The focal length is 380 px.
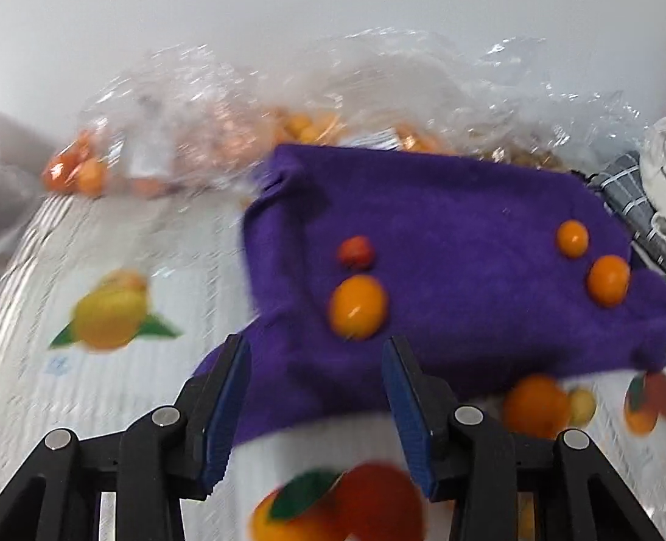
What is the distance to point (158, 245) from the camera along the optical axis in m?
0.255

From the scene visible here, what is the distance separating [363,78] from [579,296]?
274mm

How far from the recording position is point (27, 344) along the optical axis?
17.8cm

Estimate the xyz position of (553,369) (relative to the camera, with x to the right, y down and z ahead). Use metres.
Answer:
(0.134, 0.062, 0.195)

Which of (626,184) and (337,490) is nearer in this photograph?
(337,490)

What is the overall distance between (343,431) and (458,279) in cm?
13.9

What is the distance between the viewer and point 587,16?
332 millimetres

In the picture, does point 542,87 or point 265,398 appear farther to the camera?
point 542,87

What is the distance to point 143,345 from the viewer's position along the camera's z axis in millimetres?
198

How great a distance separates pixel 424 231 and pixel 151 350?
0.716 feet

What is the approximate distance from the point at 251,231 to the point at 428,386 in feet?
0.569

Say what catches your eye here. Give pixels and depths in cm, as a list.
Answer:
- purple towel [445,254]: 27.7 cm
- small red fruit [355,251]: 24.2 cm

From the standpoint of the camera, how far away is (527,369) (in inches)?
7.34

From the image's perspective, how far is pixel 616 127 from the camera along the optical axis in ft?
1.028

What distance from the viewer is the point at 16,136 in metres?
0.348

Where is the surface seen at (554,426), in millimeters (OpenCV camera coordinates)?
(118, 84, 161)

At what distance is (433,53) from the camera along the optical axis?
12.85 inches

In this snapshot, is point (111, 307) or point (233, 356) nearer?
point (233, 356)
